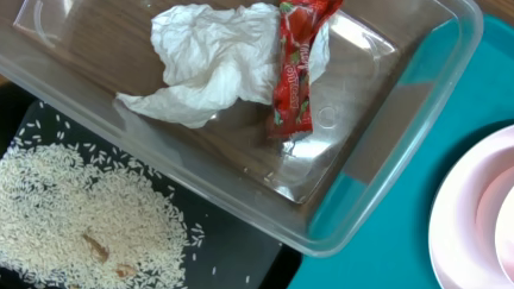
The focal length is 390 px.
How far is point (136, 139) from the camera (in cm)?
25.7
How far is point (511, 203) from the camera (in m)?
0.337
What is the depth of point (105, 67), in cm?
31.9
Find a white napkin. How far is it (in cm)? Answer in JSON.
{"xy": [215, 45], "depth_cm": 28.0}
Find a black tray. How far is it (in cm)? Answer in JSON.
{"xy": [239, 250], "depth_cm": 34.2}
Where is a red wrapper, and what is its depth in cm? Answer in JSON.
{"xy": [308, 10], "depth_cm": 29.9}
